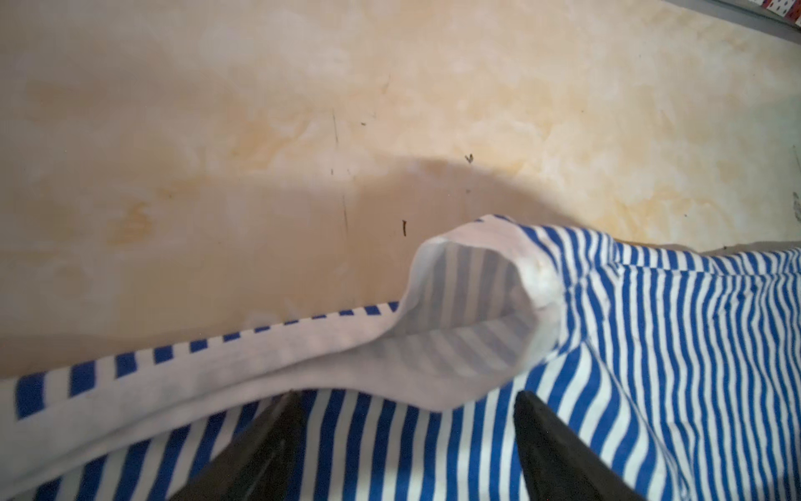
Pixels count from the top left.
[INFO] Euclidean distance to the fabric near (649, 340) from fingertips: 13 centimetres.
